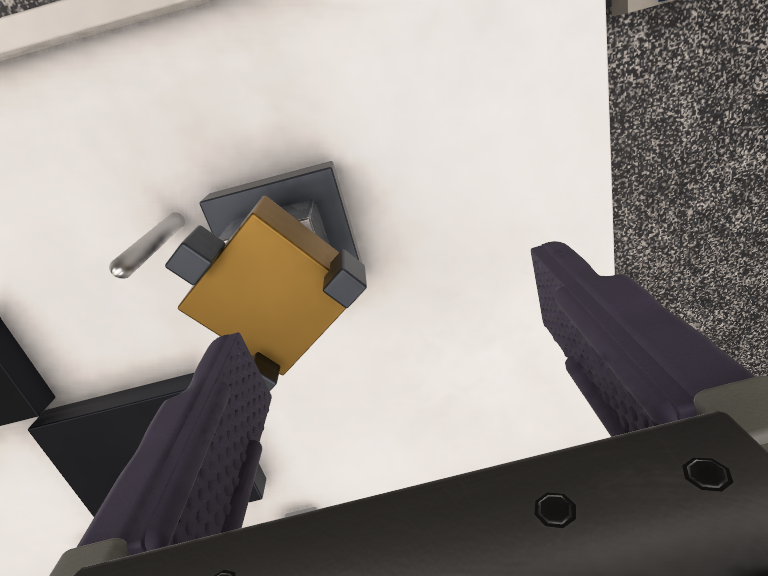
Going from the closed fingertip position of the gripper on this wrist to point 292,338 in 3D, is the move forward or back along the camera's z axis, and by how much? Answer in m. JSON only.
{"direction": "forward", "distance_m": 0.160}

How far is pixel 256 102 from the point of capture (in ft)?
1.212

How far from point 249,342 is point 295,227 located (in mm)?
83

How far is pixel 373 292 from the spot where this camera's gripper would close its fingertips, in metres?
0.294

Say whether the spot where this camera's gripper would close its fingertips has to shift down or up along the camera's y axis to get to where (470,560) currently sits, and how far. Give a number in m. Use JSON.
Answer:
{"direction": "down", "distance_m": 0.018}

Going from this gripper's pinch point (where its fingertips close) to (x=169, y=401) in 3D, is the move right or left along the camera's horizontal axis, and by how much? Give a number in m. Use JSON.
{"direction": "left", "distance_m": 0.059}

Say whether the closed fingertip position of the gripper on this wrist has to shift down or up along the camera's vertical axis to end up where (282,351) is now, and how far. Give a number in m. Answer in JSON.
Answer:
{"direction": "down", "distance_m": 0.030}

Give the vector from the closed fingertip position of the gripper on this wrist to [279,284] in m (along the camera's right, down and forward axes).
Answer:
(-0.069, -0.015, 0.143)

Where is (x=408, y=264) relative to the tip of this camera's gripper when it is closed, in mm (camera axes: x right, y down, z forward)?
(20, -35, 284)

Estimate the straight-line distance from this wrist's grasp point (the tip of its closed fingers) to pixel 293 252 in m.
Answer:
0.150

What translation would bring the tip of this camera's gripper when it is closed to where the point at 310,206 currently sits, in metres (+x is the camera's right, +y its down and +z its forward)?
(-0.058, -0.074, 0.199)

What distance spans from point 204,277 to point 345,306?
0.090 m

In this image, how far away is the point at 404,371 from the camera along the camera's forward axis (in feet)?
1.601

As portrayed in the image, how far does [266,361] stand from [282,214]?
99mm

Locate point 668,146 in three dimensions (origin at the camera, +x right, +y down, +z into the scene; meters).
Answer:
(0.771, -0.384, 1.266)

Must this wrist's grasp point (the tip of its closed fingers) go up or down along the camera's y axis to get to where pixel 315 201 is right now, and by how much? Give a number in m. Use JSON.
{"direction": "up", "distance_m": 0.082}

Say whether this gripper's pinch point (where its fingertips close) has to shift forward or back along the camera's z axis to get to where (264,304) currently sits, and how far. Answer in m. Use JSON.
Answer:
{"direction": "forward", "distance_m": 0.148}

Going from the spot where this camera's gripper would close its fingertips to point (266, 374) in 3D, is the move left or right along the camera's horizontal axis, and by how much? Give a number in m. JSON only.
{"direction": "left", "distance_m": 0.079}

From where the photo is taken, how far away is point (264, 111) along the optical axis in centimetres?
37.3

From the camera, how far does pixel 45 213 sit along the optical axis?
39.4 cm
